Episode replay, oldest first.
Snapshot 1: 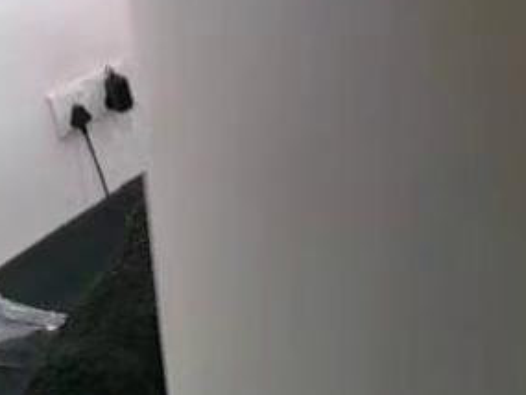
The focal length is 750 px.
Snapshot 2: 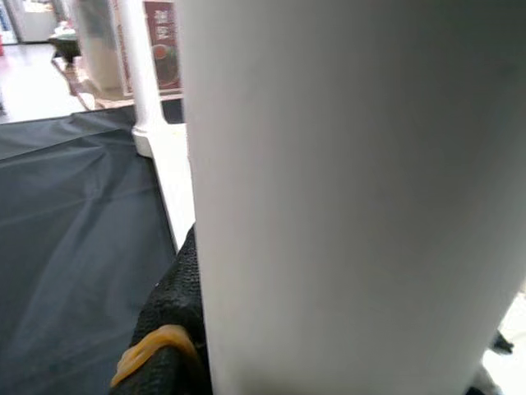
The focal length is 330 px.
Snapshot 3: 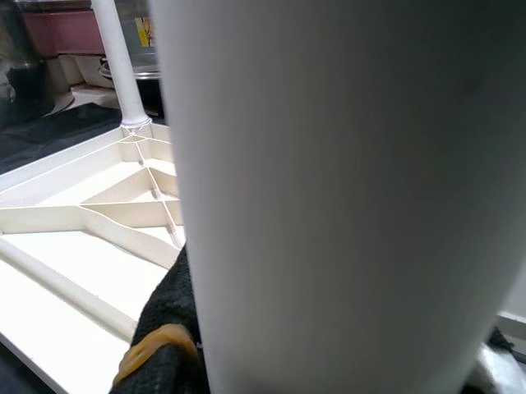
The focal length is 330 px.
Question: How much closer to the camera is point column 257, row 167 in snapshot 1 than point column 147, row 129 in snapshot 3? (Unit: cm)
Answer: 38.8 centimetres

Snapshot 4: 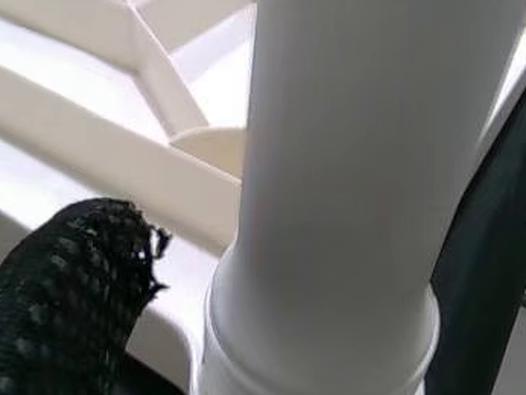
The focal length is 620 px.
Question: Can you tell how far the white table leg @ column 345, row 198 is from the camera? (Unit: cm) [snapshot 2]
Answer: 4.9 centimetres

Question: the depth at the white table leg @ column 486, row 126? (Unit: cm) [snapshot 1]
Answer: 5.0 centimetres

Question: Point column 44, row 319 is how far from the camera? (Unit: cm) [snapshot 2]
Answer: 24.3 centimetres

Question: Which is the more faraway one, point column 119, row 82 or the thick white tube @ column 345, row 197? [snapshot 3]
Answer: Point column 119, row 82

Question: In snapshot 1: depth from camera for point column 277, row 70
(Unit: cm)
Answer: 5.3 centimetres

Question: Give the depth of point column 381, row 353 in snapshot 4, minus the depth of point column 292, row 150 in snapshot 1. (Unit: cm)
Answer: 4.8 centimetres

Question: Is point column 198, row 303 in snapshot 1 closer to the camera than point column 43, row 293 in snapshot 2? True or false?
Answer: True

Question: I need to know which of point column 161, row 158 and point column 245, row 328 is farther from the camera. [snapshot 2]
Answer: Point column 161, row 158

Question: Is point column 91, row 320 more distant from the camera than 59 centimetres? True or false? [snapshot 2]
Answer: False

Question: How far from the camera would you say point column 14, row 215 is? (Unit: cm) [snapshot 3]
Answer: 29.9 centimetres

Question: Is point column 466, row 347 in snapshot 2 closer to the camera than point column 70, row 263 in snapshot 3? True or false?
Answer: True

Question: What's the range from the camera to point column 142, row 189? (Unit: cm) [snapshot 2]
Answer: 39.7 centimetres

